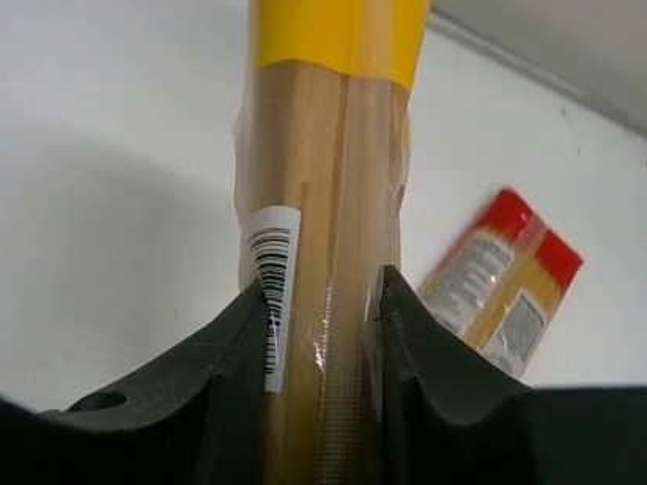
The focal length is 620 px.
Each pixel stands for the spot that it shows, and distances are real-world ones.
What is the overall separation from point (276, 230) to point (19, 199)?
0.923 feet

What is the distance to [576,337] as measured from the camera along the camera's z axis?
45.7cm

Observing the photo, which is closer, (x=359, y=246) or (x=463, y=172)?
(x=359, y=246)

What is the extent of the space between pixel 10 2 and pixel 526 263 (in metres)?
0.400

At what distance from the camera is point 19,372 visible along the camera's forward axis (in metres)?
0.323

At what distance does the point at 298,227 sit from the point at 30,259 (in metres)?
0.265

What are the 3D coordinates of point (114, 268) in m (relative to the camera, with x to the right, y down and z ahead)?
(-0.119, 0.014, 0.363)

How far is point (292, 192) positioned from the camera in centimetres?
13.9

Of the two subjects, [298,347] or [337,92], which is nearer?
[298,347]

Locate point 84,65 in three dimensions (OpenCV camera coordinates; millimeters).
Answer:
(-161, -120, 419)

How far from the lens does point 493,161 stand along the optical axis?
51.3 centimetres

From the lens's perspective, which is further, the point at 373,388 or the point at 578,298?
the point at 578,298

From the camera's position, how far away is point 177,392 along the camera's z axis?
79 millimetres

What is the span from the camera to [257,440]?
0.333 ft

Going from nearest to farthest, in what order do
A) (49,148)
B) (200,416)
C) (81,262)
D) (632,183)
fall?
(200,416) → (81,262) → (49,148) → (632,183)

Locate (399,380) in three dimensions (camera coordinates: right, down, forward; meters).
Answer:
(0.010, 0.018, 0.082)

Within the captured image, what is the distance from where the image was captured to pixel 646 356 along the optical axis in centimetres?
47.2

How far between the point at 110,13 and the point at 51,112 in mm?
101

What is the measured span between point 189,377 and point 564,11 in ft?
1.923

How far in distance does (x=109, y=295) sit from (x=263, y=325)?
26.8 cm

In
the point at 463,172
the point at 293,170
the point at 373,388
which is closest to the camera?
the point at 373,388

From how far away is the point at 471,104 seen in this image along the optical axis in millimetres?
537

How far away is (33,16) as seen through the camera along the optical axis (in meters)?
0.424
